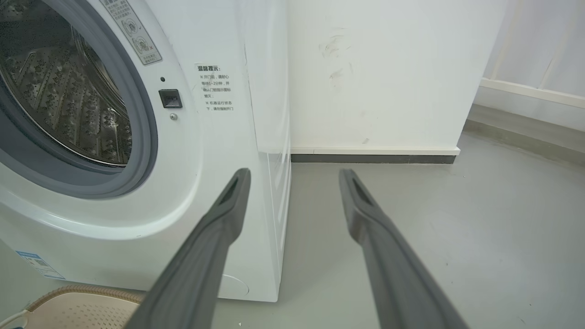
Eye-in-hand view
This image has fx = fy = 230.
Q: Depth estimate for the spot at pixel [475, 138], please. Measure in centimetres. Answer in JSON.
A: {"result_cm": 111.5}
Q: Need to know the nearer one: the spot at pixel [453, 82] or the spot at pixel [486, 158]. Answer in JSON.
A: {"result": "spot at pixel [453, 82]"}
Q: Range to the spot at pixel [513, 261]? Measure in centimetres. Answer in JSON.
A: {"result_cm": 57.2}
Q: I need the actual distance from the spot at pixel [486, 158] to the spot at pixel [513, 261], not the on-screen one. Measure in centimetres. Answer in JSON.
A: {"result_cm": 55.7}
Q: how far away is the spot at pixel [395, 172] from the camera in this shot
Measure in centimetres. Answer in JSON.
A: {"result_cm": 92.0}
